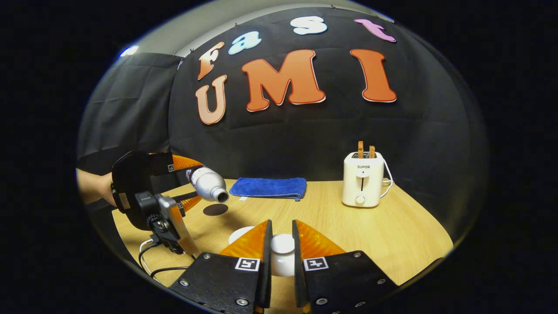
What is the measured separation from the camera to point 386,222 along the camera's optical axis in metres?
0.23

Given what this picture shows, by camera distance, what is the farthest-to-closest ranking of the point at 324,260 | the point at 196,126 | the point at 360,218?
the point at 196,126 → the point at 360,218 → the point at 324,260

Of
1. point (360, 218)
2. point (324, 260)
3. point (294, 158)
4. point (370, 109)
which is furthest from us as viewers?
point (294, 158)

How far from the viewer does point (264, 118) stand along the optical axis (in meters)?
0.57

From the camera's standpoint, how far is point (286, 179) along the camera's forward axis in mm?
615

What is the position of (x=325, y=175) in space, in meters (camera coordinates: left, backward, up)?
(-0.196, -0.565, -0.067)

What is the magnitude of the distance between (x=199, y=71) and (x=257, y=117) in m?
0.66

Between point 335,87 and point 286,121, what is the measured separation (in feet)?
0.83

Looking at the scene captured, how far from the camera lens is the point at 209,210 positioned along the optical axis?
0.40 metres

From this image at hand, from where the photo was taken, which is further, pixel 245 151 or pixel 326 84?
pixel 245 151

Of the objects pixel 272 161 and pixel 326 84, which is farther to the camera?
pixel 272 161

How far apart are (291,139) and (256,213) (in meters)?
0.35

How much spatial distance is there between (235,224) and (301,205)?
212mm

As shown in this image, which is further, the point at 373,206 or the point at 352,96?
the point at 352,96

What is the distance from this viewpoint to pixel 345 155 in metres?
0.51

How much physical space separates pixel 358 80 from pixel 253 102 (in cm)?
46.2

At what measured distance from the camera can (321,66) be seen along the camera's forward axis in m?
0.41

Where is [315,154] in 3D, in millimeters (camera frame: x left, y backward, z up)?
(-146, -549, 32)

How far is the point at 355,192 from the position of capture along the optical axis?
32.7 cm

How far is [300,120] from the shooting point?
0.52 meters

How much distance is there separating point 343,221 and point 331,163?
298 millimetres

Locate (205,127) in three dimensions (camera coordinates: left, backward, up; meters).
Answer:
(0.438, -0.715, 0.222)

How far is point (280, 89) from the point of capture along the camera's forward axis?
0.50m
